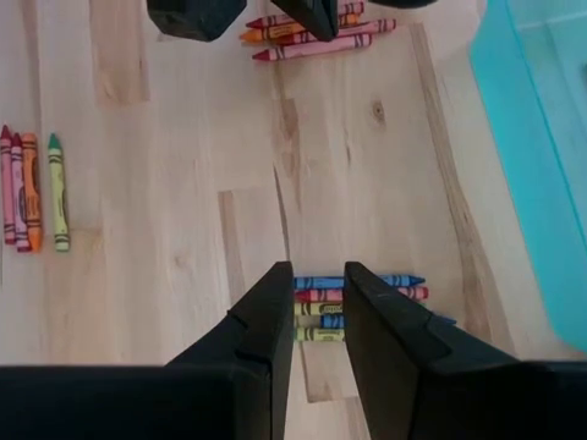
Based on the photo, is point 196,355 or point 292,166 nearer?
point 196,355

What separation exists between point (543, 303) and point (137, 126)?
320 mm

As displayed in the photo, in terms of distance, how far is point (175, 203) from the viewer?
0.956 feet

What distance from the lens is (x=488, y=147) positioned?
0.962 feet

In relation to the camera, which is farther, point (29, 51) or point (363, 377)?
point (29, 51)

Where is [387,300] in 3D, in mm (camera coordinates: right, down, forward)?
(19, 17, 83)

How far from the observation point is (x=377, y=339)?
0.080 m

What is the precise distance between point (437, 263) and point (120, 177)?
239mm

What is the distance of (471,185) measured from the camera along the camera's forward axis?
11.38 inches

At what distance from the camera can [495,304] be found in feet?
0.907

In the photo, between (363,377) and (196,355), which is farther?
(363,377)

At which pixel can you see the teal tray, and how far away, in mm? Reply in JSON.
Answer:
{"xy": [535, 183], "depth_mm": 252}

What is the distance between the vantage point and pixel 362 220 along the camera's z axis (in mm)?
287

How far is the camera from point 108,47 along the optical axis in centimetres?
31.1

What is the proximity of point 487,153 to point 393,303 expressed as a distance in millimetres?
253

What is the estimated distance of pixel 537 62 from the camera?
0.301 m

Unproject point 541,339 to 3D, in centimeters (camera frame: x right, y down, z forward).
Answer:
(16.9, 8.1, 27.2)

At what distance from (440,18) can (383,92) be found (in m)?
0.077
